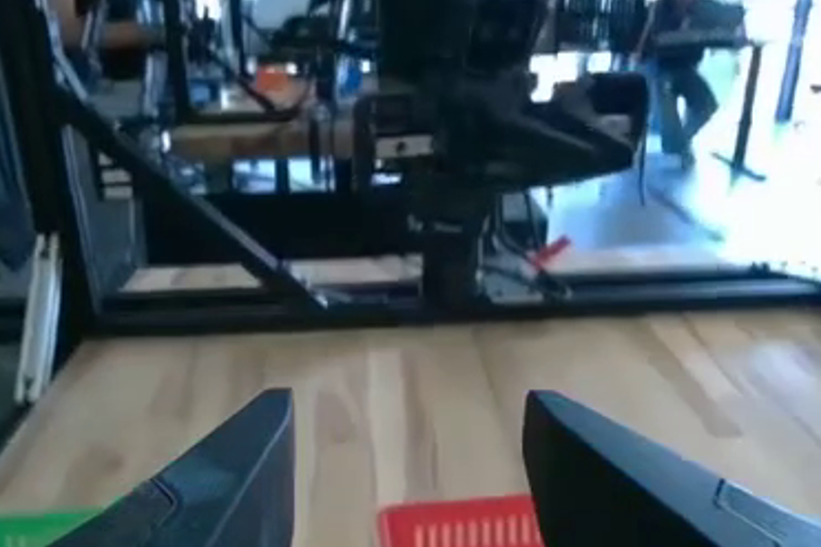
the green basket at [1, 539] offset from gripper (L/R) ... Left: 7.8 inches
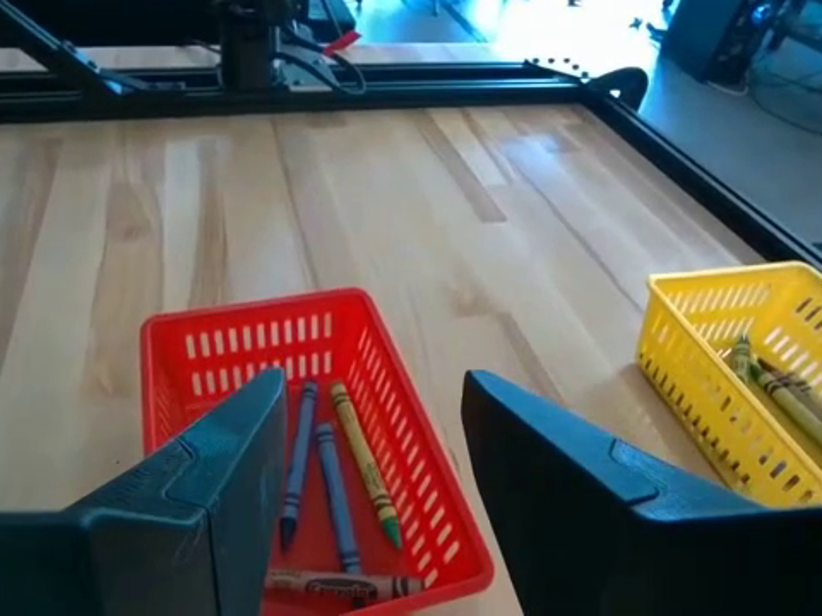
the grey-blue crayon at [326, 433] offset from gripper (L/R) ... Left: 0.6 inches
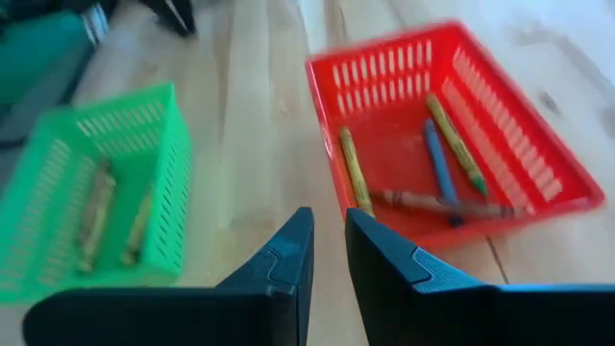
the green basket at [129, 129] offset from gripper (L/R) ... Left: 6.3 inches
